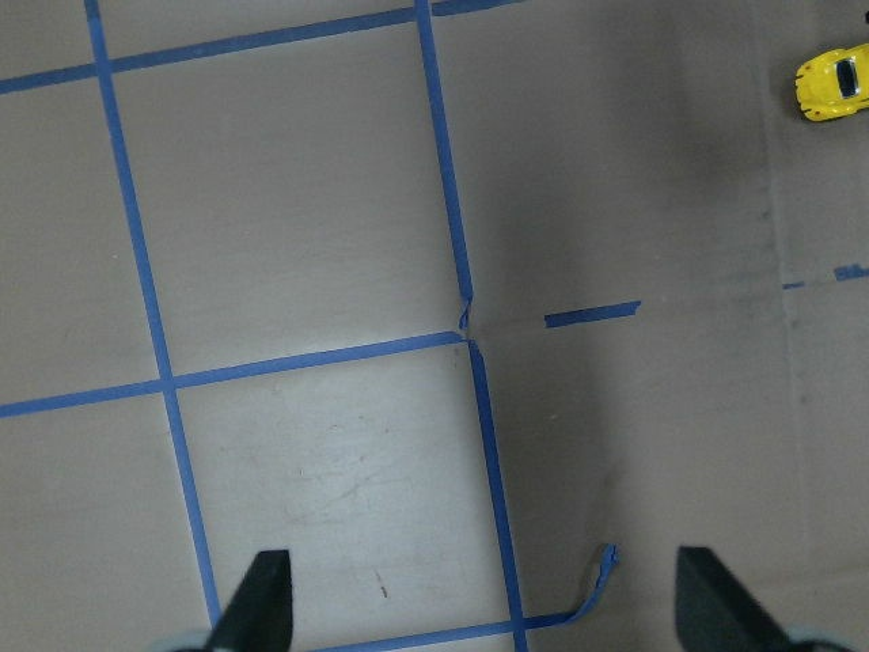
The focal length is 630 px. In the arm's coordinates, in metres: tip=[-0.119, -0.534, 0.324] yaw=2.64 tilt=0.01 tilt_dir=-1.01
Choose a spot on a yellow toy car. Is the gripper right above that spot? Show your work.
Yellow toy car: at (834, 80)
Where the gripper would land: (459, 360)
Error right in the picture ≈ 0.257 m
Error up in the picture ≈ 0.198 m
Picture right, in the arm's axes = (cos(yaw), sin(yaw)) = (cos(2.64), sin(2.64)) = (-0.877, 0.481)
Picture up, in the arm's axes = (-sin(yaw), cos(yaw)) = (-0.481, -0.877)
Move = error right × picture right + error up × picture up = 0.257 × (-0.877, 0.481) + 0.198 × (-0.481, -0.877) = (-0.321, -0.050) m
Goal = tip + move = (-0.119, -0.534) + (-0.321, -0.050) = (-0.440, -0.584) m
Distance to move = √((-0.321)² + (-0.050)²) = 0.325 m
Lined up (within 0.02 m)? 0.325 ≥ 0.02, so no
